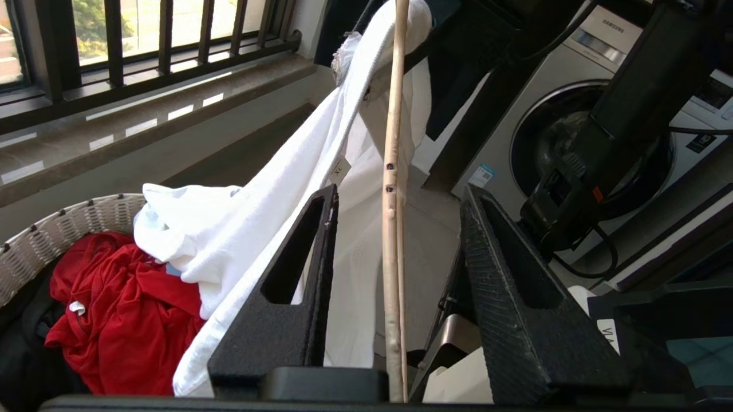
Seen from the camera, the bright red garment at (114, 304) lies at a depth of 485 millimeters.
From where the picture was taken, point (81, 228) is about 587 millimeters away.
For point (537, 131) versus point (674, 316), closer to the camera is point (674, 316).
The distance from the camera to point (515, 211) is 1482 millimeters.
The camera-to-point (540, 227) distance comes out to 534 millimeters.
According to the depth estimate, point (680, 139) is 1156 millimeters from the camera.
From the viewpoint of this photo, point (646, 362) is 223 millimeters away.
